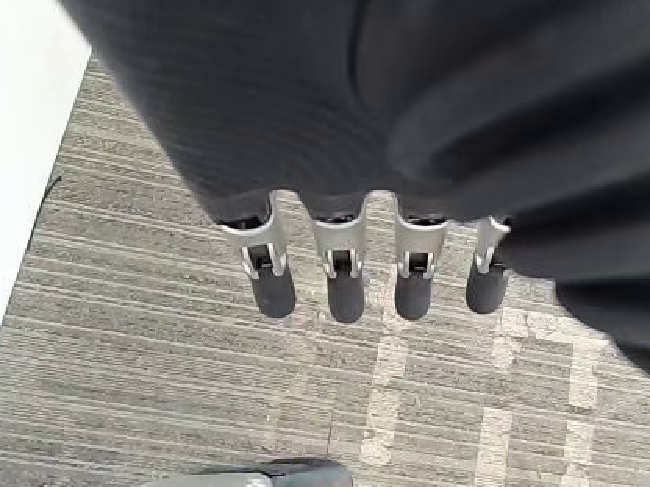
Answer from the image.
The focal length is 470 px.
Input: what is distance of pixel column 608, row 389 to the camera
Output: About 60.7 centimetres from the camera.
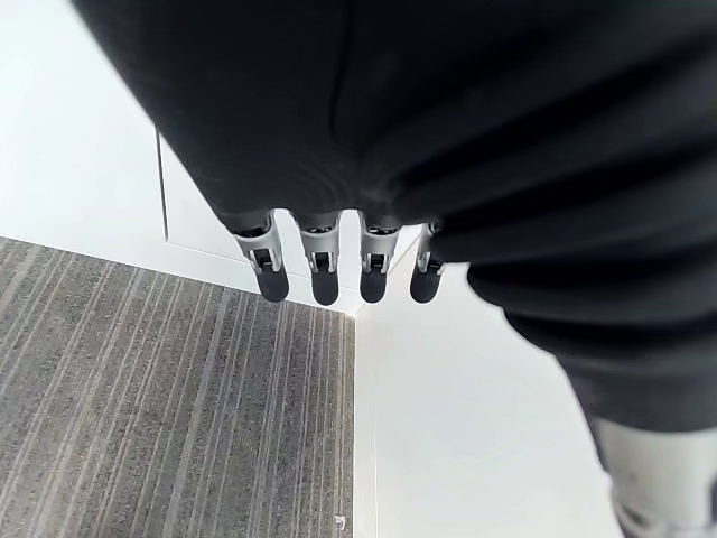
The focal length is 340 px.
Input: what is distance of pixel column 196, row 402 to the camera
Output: About 54.4 centimetres from the camera.
